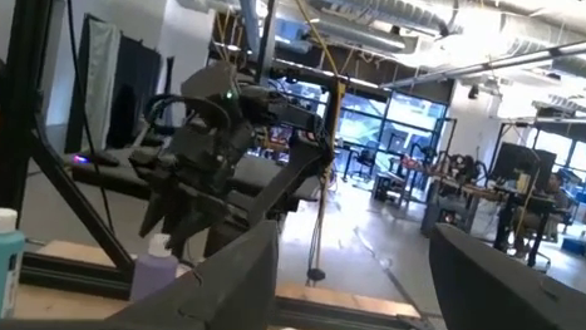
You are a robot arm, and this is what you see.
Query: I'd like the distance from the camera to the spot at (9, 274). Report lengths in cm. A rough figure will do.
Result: The depth is 48 cm.
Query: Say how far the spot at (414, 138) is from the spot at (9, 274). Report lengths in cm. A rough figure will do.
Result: Around 543 cm, point to point.
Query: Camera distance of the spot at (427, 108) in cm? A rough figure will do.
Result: 545 cm, roughly.
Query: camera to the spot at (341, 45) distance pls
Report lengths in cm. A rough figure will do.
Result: Roughly 550 cm from the viewpoint.
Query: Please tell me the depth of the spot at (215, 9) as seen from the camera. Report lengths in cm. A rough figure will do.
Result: About 552 cm from the camera.
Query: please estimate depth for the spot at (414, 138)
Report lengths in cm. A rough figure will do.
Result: That's 551 cm.
